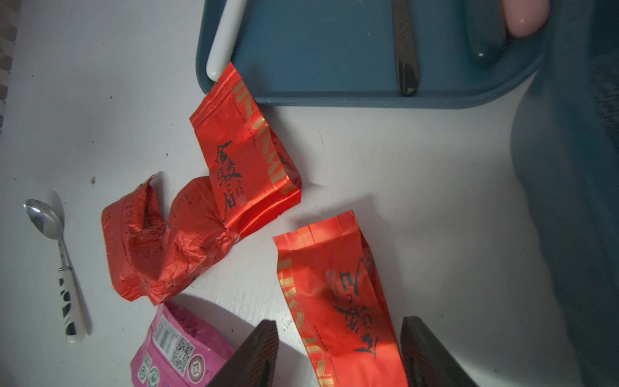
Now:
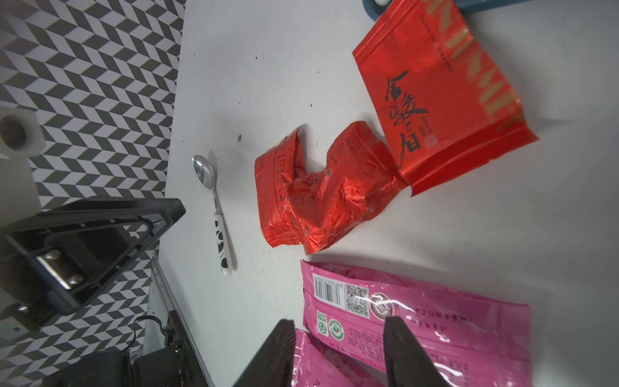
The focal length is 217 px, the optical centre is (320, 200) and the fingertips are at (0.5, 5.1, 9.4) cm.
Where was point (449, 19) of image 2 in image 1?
[251, 109]
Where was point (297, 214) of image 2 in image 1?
[136, 268]
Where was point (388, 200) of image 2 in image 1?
[230, 245]
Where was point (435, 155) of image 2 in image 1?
[244, 212]
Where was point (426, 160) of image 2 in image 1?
[239, 215]
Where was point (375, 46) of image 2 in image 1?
[206, 117]
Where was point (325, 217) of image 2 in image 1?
[162, 269]
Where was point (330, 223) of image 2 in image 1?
[168, 275]
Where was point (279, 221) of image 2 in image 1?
[131, 273]
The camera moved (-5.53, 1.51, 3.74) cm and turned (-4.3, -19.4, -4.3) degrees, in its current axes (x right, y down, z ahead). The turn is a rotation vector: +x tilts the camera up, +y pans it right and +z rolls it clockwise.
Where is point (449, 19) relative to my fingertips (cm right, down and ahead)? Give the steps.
In image 1: (251, 109)
Lens distortion: small
Without the rotation = (251, 109) rotated by (4.3, 19.4, 4.3) degrees = (333, 91)
Parallax in x = 333 - 449 = -116 px
Pixels from centre = 333 - 320 = 13 px
Depth = (focal length * move right - pixels from centre * move ahead) / parallax = (217 * (-5.53) - 13 * 3.74) / (-116) = (-1200.01 - 48.62) / (-116) = -1248.63 / (-116) = 10.8 cm
Right of the camera: about 6.4 cm
Down from the camera: about -8.5 cm
From the fingertips = (right, down, depth) - fingertips = (6.4, -8.5, 10.8) - (0.5, 5.1, 9.4) = (5.9, -13.6, 1.4) cm
Between the fingers? no
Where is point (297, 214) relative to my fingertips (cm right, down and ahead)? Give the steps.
In image 1: (136, 268)
Lens distortion: small
Without the rotation = (136, 268) rotated by (4.3, 19.4, 4.3) degrees = (236, 231)
Parallax in x = 236 - 297 = -61 px
Pixels from centre = 236 - 320 = -84 px
Depth = (focal length * move right - pixels from centre * move ahead) / parallax = (217 * (-5.53) - (-84) * 3.74) / (-61) = (-1200.01 - (-314.16)) / (-61) = -885.85 / (-61) = 14.5 cm
Right of the camera = (x - centre x) * depth / focal length = (297 - 320) * 14.5 / 217 = -1.5 cm
Down from the camera = (y - centre y) * depth / focal length = (214 - 200) * 14.5 / 217 = 0.9 cm
From the fingertips = (right, down, depth) - fingertips = (-1.5, 0.9, 14.5) - (0.5, 5.1, 9.4) = (-2.0, -4.2, 5.1) cm
Between the fingers? no
